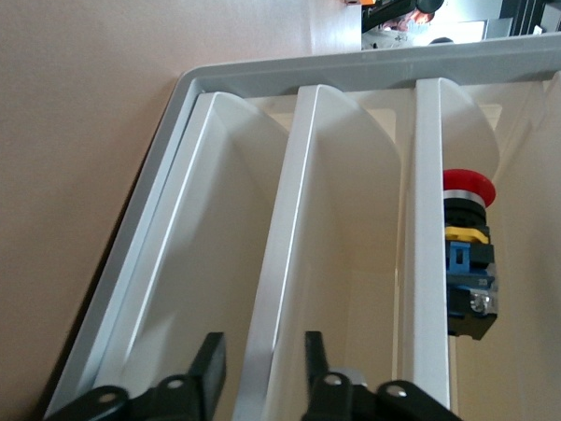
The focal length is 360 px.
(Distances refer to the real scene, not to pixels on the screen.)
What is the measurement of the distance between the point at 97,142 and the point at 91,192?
0.024 metres

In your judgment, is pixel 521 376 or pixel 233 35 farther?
pixel 233 35

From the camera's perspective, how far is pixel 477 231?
159 millimetres

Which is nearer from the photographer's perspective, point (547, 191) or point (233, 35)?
point (547, 191)

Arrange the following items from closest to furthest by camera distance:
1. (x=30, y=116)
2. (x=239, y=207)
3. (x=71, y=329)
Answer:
(x=30, y=116) < (x=71, y=329) < (x=239, y=207)

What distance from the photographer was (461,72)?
193mm

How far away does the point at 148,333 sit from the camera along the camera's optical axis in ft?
0.546

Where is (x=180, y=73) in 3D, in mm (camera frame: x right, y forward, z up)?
(-63, 231, 87)

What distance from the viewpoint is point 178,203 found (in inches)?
7.44

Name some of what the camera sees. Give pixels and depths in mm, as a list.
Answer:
- red-capped button [468,186]: 181 mm

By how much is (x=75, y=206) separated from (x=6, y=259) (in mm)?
35

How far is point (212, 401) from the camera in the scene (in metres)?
0.136

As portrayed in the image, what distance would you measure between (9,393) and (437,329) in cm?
16.1

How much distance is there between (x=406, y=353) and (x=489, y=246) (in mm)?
62

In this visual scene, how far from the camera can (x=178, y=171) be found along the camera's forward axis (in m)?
0.197

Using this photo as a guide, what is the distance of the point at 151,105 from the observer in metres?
0.206

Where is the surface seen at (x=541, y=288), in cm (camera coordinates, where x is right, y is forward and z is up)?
(12.4, 16.7, -3.7)

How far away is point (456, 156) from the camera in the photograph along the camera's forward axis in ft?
0.726
